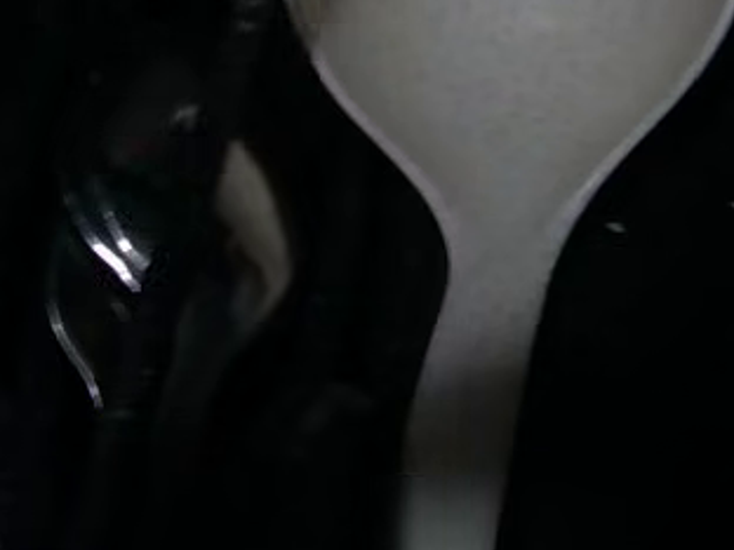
The surface at (622, 224) is how far from the camera?
1. 0.16m 2. 0.09m 3. 0.05m 4. 0.03m
1
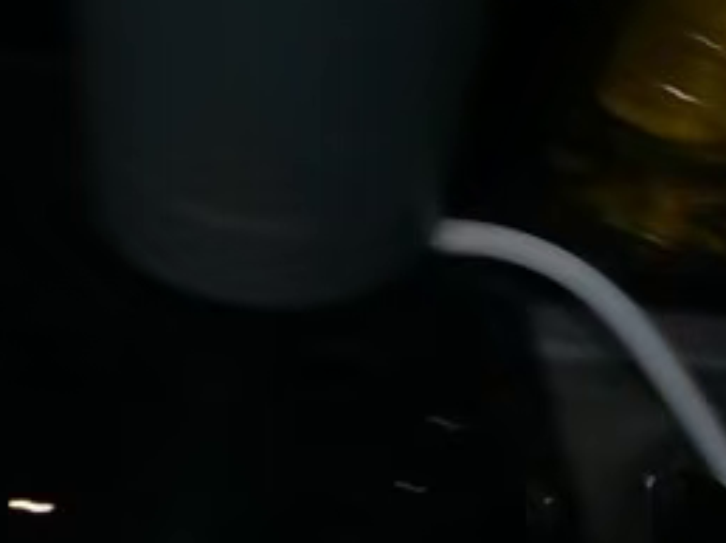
The surface at (15, 533) is how far from the camera?
1. 0.08m 2. 0.04m 3. 0.14m 4. 0.27m
4
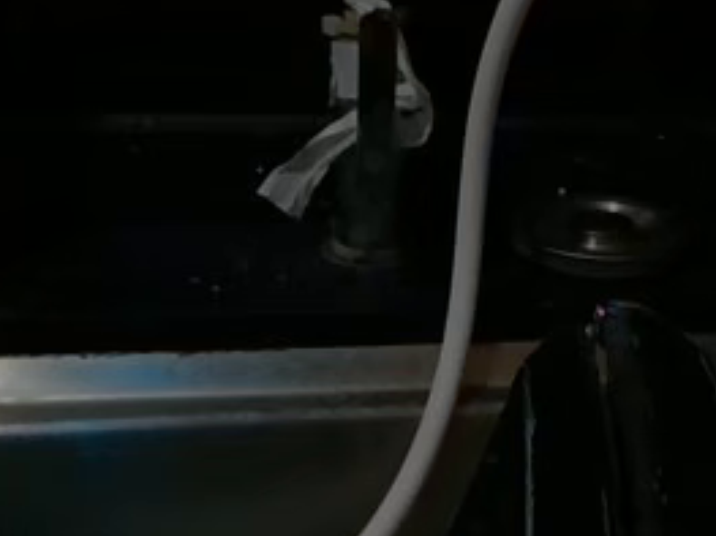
The surface at (524, 466) is how far from the camera?
1. 0.08m 2. 0.17m
1
